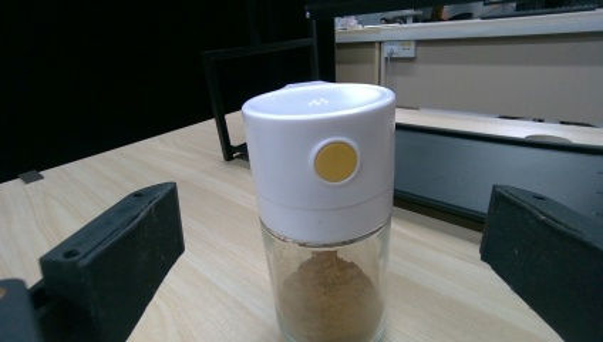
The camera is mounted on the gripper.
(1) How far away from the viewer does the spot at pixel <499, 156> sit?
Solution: Around 0.370 metres
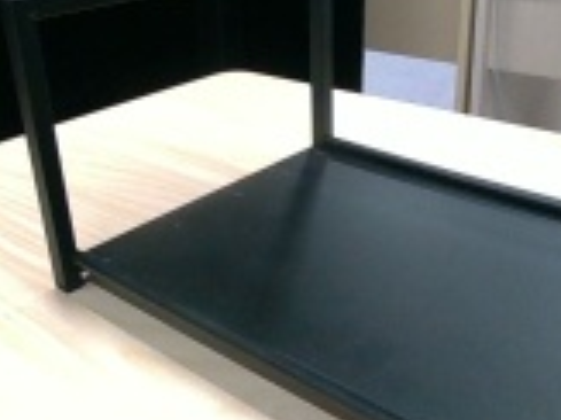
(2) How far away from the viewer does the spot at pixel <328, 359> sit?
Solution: Around 0.291 metres
